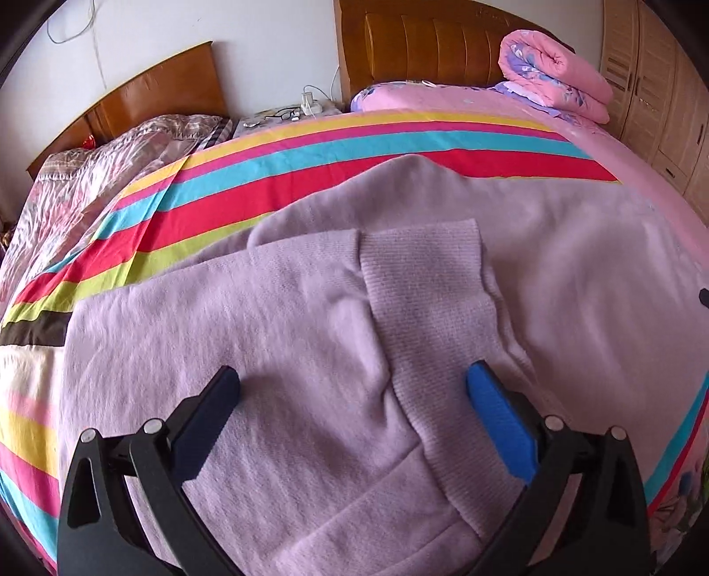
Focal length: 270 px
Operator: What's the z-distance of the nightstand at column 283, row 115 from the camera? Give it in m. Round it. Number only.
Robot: 1.04
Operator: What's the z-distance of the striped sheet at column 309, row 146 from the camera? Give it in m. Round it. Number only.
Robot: 0.29
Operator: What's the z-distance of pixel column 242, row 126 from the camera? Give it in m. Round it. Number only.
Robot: 1.03
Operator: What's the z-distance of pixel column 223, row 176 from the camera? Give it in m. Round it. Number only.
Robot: 0.27
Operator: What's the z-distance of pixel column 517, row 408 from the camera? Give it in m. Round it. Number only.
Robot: 0.07
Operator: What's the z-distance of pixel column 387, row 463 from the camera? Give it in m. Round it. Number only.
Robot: 0.09
